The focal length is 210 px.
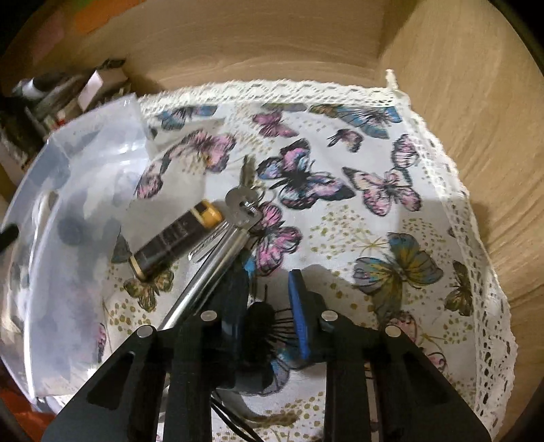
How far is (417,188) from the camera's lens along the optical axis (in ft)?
0.496

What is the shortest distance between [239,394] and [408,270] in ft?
0.420

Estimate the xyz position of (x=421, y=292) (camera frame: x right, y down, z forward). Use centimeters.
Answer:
(10.0, 4.4, 10.6)

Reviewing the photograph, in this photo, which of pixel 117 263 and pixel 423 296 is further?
pixel 117 263

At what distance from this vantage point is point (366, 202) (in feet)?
0.484

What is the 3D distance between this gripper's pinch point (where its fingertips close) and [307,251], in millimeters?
32

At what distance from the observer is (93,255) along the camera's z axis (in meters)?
0.132

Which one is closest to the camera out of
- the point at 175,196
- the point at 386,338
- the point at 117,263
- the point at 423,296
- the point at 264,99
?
the point at 386,338

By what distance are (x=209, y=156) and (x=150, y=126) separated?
0.114 meters

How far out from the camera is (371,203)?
0.483 ft

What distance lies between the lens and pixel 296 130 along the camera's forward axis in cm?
19.3

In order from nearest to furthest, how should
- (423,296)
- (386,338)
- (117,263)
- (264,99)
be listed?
(386,338) < (423,296) < (117,263) < (264,99)

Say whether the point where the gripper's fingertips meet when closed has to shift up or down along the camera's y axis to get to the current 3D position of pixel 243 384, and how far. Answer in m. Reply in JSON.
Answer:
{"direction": "down", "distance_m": 0.038}

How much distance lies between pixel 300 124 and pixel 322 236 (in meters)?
0.128

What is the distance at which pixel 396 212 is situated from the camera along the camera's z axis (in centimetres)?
14.1

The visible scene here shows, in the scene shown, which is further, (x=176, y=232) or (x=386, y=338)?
(x=176, y=232)

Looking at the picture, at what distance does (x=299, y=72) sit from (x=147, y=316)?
353 millimetres

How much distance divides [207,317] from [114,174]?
7.84 inches

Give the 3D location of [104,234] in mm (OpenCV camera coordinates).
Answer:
(-142, 7, 142)

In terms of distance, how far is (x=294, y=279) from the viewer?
0.106 m

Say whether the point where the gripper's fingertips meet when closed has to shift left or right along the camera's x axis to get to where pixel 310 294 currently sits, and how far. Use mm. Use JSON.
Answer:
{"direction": "right", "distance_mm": 19}

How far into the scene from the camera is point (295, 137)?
0.188 metres

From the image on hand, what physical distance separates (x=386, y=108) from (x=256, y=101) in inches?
6.36

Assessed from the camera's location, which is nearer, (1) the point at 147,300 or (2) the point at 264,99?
(1) the point at 147,300

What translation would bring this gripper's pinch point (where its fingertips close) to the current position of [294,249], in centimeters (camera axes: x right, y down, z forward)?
(1.6, -2.1, 0.3)

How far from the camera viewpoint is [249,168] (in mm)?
170

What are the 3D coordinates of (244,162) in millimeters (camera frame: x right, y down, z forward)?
(-20, -54, 174)
